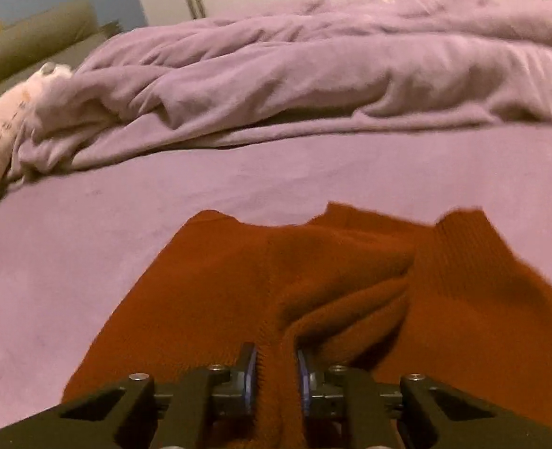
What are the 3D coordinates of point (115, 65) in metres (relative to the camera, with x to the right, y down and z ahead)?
(-0.314, -0.326, 0.599)

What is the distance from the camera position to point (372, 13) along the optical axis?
2.439 ft

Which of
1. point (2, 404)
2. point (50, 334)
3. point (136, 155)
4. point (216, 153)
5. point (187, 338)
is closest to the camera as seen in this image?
point (187, 338)

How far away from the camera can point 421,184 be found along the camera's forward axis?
32.1 cm

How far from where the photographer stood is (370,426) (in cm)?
6.2

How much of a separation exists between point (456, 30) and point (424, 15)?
1.558ft

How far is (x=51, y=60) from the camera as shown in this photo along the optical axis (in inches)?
51.46

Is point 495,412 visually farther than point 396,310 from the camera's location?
No

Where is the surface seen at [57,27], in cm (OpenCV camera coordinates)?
(-104.3, -99.9, 127.3)

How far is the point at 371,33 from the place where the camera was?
1.706 ft

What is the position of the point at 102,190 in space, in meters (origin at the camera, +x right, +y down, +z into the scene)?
(-0.269, -0.059, 0.503)

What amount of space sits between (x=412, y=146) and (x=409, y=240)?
196 millimetres

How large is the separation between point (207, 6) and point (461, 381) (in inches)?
95.74

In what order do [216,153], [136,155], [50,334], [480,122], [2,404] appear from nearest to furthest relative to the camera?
[2,404] < [50,334] < [480,122] < [216,153] < [136,155]

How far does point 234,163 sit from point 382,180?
0.634 feet

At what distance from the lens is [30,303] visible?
0.324 m

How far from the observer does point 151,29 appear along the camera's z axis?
2.187 ft

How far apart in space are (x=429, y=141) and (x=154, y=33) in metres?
0.609

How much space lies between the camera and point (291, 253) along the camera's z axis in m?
0.199

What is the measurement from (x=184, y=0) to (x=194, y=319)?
2.455m

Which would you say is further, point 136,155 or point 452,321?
point 136,155

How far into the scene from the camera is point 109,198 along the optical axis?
47.0 centimetres

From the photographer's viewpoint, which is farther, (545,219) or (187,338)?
(545,219)
